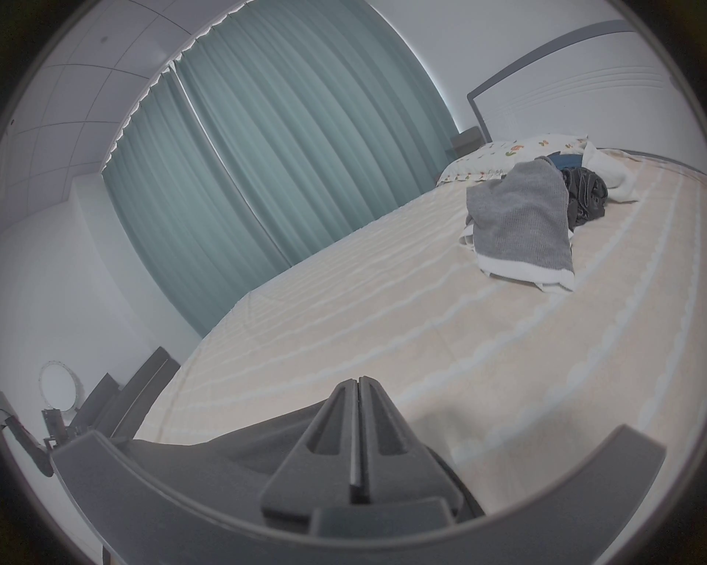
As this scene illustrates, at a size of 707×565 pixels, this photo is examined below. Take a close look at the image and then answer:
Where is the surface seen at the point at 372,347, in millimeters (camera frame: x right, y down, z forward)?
(28, 91, 259)

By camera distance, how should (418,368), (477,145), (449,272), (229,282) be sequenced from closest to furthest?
(418,368), (449,272), (477,145), (229,282)

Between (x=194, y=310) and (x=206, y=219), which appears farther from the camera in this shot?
(x=194, y=310)

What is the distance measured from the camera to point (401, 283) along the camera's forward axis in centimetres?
35.9

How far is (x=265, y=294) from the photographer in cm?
97.3

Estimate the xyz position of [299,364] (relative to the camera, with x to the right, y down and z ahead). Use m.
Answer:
(-0.095, 0.143, 0.312)

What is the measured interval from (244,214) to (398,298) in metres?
1.547

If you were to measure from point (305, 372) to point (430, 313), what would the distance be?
0.214 meters

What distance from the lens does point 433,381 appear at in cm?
17.1

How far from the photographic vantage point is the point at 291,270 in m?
1.162

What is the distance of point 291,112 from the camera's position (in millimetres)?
1048

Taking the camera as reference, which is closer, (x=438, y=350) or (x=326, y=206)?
(x=438, y=350)

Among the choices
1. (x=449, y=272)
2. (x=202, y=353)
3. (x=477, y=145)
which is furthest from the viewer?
(x=477, y=145)

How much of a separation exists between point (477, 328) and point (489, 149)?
3.345 ft

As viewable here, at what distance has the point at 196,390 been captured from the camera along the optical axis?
421 mm

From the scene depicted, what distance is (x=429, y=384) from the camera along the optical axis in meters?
0.171

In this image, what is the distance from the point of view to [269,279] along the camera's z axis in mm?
1621

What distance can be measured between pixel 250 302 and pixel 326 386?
951mm

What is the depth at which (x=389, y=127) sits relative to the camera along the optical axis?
1.133 metres

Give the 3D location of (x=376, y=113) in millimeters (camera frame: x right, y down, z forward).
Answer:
(167, -1206, 1080)

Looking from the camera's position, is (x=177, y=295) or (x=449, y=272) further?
(x=177, y=295)

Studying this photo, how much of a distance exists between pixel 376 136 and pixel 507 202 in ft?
4.382

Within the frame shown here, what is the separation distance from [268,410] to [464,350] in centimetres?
28.6
